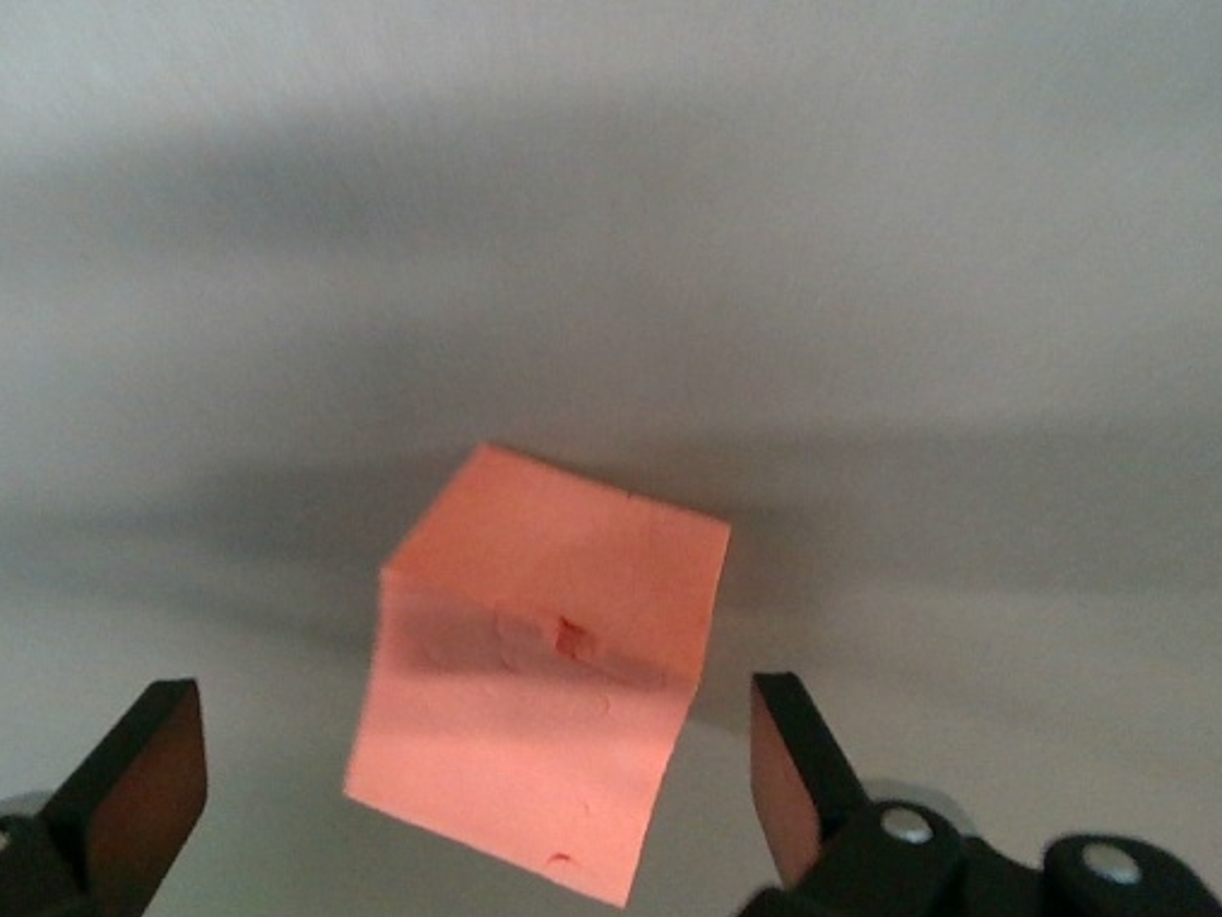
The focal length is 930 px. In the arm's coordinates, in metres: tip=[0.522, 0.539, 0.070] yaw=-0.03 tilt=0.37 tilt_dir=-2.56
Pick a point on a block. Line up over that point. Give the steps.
Block: pixel (547, 600)
Going straight down, the gripper lands at: (506, 641)
Error right in the image ≈ 0.006 m
Error up in the image ≈ 0.006 m
Image right, in the arm's axes = (cos(yaw), sin(yaw)) = (cos(-0.03), sin(-0.03)) = (1.000, -0.030)
Image up, in the arm's axes = (-sin(yaw), cos(yaw)) = (0.030, 1.000)
Move = error right · image right + error up · image up = 0.006 · (1.000, -0.030) + 0.006 · (0.030, 1.000) = (0.006, 0.006) m
New position = tip + move = (0.522, 0.539) + (0.006, 0.006) = (0.528, 0.545) m
Distance to move = √(0.006² + 0.006²) = 0.008 m
Lined up before moving (within 0.02 m)? 0.008 < 0.02, so yes
